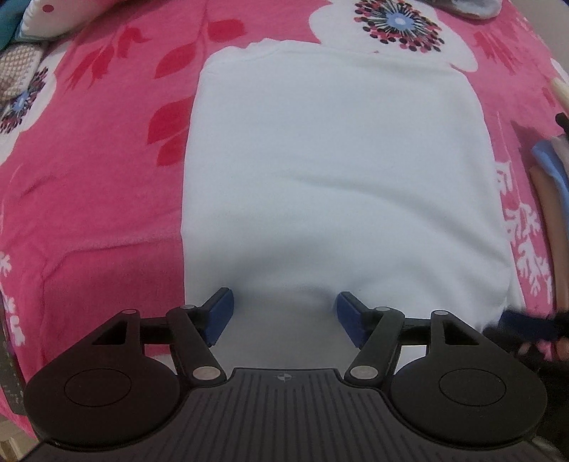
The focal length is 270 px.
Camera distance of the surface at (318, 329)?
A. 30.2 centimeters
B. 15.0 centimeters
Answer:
B.
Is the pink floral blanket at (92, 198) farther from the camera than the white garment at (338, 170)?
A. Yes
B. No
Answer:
A.
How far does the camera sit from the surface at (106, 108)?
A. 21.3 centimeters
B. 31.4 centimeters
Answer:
A.
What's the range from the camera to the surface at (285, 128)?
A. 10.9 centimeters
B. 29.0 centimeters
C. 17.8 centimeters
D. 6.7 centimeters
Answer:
C.
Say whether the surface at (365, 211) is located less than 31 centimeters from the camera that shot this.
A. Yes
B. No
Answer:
A.
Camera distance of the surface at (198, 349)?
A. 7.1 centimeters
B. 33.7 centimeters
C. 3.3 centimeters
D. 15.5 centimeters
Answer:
A.
